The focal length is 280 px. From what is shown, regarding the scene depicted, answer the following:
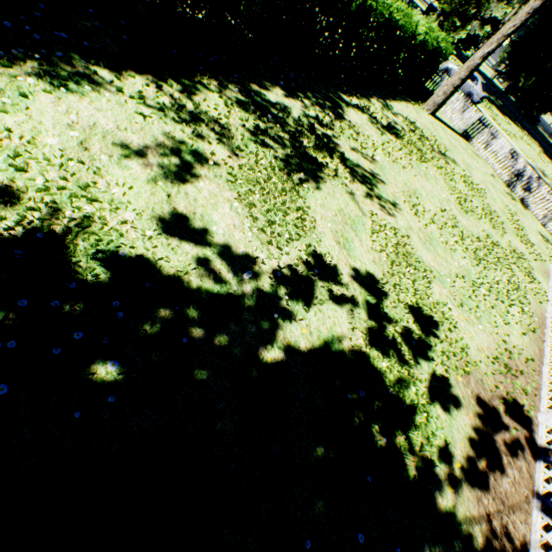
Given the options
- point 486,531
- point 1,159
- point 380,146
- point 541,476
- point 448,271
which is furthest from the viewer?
point 380,146

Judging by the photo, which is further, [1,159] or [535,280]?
[535,280]

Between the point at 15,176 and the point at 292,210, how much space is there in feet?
12.9

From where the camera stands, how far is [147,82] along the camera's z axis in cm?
507

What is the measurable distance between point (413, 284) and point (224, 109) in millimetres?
5614

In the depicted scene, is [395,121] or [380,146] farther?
[395,121]

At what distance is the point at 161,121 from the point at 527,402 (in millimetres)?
9597

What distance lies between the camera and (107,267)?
3.17 meters

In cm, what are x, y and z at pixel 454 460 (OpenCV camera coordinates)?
(286, 294, 441)

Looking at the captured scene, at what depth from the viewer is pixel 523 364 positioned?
7027 mm

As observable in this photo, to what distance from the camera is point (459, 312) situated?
6.66m

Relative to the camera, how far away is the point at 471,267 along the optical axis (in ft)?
27.1

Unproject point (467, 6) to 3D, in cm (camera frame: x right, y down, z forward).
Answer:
(1918, -2705, 2770)

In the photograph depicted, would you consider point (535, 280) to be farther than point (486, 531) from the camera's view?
Yes

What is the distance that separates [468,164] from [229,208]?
595 inches

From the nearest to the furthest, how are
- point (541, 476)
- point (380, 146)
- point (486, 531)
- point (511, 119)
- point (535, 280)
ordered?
point (486, 531) → point (541, 476) → point (380, 146) → point (535, 280) → point (511, 119)

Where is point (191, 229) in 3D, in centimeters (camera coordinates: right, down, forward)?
(-123, -67, 403)

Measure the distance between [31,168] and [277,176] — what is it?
381 centimetres

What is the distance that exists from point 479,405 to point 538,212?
16273 millimetres

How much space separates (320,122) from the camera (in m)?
7.75

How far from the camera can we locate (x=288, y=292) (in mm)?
4359

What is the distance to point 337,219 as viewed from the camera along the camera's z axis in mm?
6000

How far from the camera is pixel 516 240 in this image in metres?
11.9
